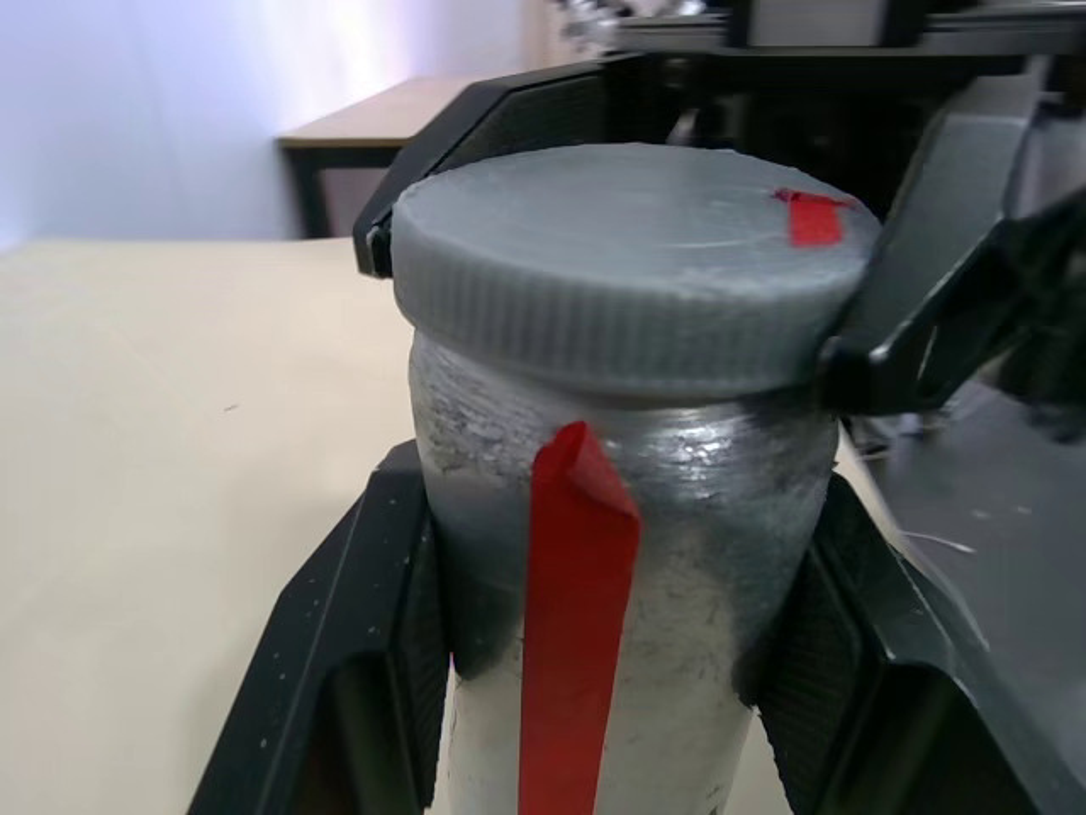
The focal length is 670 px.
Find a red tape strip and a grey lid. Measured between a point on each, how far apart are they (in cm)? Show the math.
Red tape strip: pixel (560, 729), depth ≈ 6.9 cm
Grey lid: pixel (703, 313), depth ≈ 5.2 cm
Difference in the image plane ≈ 4.2 cm
Depth difference = 6.9 - 5.2 = 1.7 cm
Total distance = √(difference in the image plane² + depth difference²) = √(4.2² + 1.7²) = 4.5 cm
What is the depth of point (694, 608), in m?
0.063
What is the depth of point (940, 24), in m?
0.098
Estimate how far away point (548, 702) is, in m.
0.067
